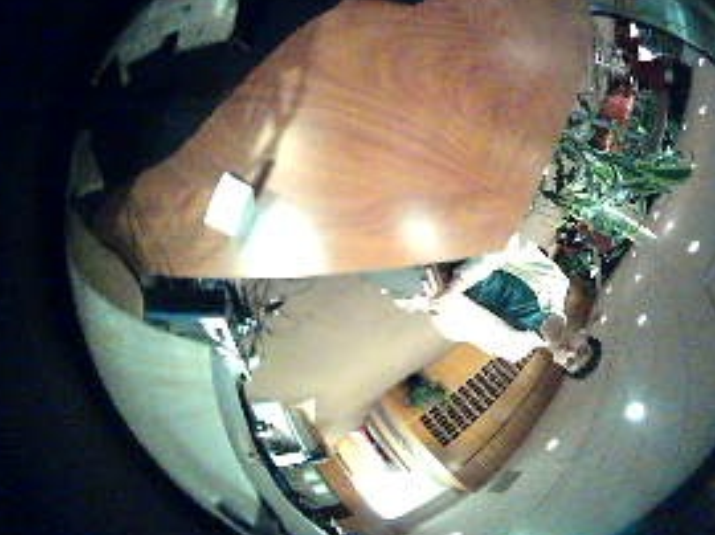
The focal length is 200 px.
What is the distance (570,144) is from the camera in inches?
11.84

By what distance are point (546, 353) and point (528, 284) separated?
5674mm

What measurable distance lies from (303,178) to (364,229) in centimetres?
6.6

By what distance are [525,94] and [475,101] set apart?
0.320 feet

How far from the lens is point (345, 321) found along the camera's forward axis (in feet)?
5.524

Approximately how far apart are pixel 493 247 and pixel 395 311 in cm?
167.6

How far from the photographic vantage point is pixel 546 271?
21.93 inches

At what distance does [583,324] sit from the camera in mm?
3576

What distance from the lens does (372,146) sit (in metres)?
0.121

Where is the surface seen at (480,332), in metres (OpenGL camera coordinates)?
(0.454, -0.279, -0.678)

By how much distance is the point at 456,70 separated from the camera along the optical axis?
0.089m

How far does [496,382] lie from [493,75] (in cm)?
589.5

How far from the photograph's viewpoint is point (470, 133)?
0.439 feet

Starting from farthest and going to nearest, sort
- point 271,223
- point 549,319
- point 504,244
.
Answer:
point 549,319
point 504,244
point 271,223

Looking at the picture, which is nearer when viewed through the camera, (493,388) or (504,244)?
(504,244)

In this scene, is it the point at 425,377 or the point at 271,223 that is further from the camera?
the point at 425,377

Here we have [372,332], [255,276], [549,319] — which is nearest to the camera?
[255,276]

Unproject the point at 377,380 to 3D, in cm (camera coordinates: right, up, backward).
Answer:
(21.6, -182.3, -313.0)

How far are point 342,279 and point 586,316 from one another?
756.6cm

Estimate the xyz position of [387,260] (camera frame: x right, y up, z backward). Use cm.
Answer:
(3.1, 0.6, -20.6)

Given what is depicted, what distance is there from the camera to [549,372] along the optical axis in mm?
3418

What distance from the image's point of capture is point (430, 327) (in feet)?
8.672

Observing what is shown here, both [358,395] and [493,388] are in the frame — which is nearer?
[358,395]
